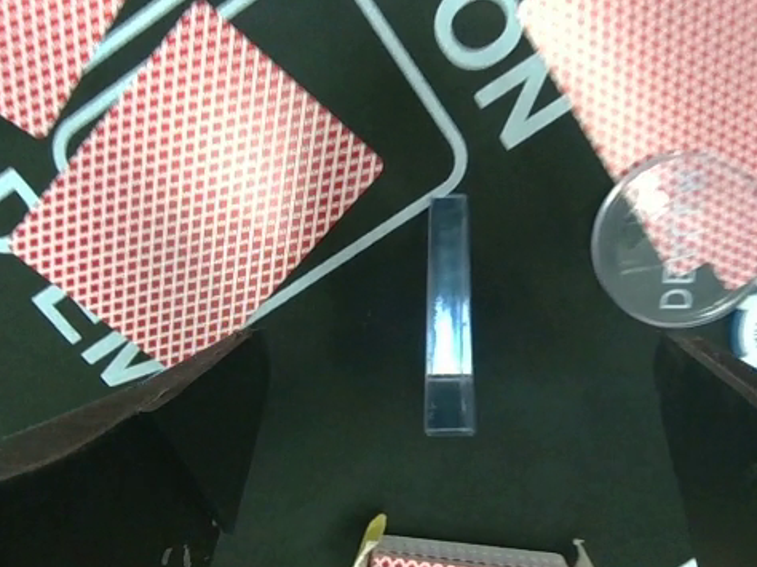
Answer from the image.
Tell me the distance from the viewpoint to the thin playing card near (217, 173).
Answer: Maybe 0.18 m.
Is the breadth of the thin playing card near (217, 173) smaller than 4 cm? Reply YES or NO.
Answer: NO.
